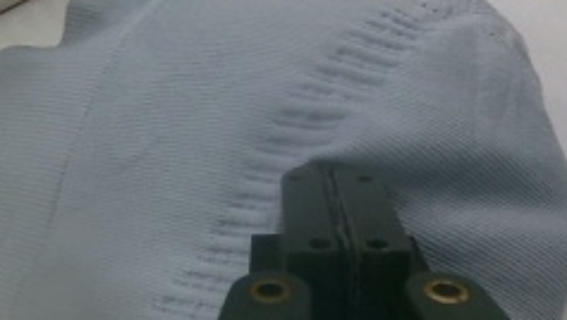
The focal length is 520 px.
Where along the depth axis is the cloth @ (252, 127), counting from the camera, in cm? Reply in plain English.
In this image, the depth of the cloth @ (252, 127) is roughly 12.1 cm.
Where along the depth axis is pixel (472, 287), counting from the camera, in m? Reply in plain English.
Pixel (472, 287) lies at roughly 0.071 m from the camera.
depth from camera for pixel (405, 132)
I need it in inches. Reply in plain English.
The camera is separated from pixel (405, 132) by 4.3 in.
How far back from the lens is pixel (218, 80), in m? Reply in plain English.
The distance between the lens and pixel (218, 80) is 0.133 m.
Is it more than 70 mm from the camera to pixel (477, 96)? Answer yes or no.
Yes
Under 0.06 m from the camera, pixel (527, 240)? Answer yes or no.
No
